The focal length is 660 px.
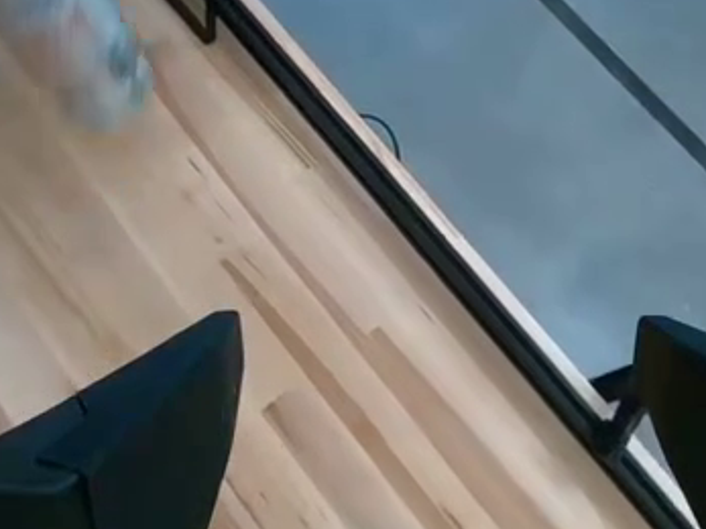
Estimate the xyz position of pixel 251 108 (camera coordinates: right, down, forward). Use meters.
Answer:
(-0.090, -0.140, 0.590)

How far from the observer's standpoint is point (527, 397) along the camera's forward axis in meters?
0.539

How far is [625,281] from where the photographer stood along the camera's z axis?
5.264 feet

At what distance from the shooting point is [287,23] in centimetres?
170.7

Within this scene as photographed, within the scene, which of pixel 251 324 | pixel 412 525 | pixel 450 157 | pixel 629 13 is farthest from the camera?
pixel 629 13

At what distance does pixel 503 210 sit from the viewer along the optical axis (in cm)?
161.6

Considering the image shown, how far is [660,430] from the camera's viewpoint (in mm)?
98

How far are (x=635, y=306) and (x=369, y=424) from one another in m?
1.276

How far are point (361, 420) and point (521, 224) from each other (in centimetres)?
119.7

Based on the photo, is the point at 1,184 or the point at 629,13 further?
the point at 629,13

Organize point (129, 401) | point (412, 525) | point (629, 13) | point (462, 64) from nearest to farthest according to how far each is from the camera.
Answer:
point (129, 401) → point (412, 525) → point (462, 64) → point (629, 13)

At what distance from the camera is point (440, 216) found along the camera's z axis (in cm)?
58.1

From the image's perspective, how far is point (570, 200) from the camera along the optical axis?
5.468 ft

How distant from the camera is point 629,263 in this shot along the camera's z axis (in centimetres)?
162.7

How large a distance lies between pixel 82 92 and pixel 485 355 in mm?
359

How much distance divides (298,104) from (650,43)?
1733mm

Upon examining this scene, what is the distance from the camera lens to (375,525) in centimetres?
48.4

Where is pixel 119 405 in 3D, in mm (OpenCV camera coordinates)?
(-25, 15, 74)

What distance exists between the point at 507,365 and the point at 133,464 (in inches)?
19.83

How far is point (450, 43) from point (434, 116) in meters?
0.257

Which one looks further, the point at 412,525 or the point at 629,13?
the point at 629,13

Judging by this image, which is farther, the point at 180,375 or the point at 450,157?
the point at 450,157

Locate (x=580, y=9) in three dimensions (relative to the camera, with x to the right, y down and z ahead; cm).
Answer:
(69.7, -77.9, 193.1)
